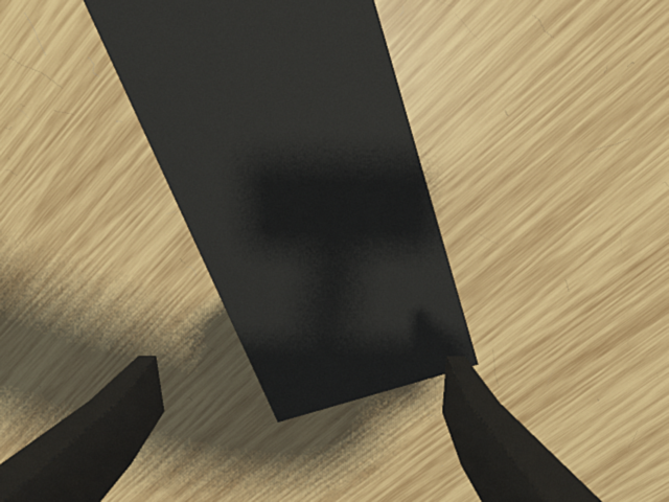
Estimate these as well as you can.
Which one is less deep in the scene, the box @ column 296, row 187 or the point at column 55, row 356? the box @ column 296, row 187
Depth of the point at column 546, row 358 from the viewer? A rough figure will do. 20cm
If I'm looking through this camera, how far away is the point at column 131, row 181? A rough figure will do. 18cm
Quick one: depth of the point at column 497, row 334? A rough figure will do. 20cm
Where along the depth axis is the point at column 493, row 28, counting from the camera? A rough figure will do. 16cm
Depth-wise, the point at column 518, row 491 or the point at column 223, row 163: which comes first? the point at column 518, row 491
